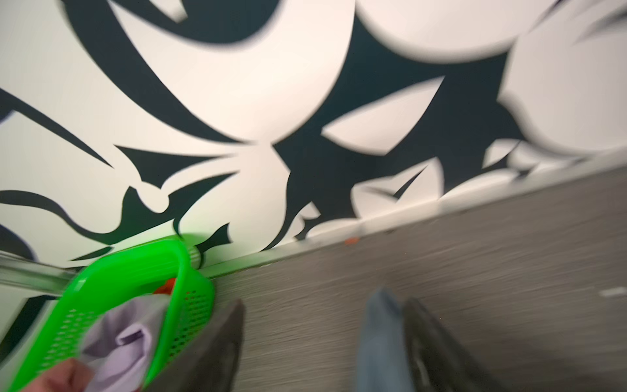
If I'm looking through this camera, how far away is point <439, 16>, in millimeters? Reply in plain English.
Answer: In this image, the depth of point <439, 16> is roughly 170 mm.
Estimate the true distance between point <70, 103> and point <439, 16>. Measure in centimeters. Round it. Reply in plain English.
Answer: Taking depth into account, point <70, 103> and point <439, 16> are 32 cm apart.
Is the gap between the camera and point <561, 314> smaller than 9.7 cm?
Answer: Nope
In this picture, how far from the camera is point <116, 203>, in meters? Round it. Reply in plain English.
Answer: From the lens, point <116, 203> is about 0.30 m away.
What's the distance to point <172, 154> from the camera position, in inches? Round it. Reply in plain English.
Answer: Point <172, 154> sits 10 in from the camera.
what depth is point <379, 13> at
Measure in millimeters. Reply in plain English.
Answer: Seen from the camera, point <379, 13> lies at a depth of 166 mm.
